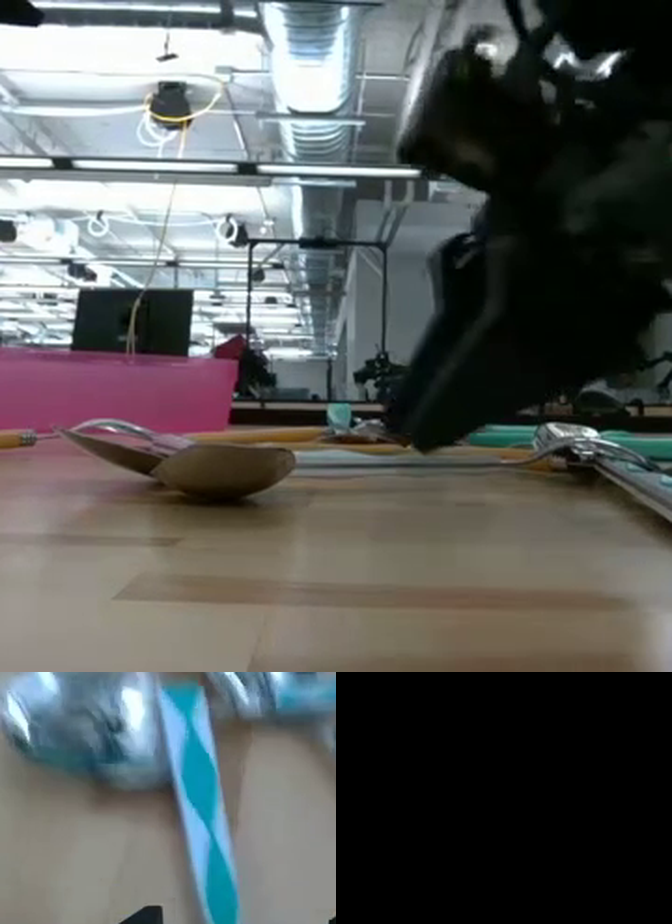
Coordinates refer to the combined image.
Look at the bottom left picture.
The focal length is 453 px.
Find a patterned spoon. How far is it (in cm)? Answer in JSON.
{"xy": [205, 848], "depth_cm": 12.3}
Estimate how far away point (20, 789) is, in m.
0.14
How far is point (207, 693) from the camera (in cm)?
16.1
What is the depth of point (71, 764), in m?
0.13
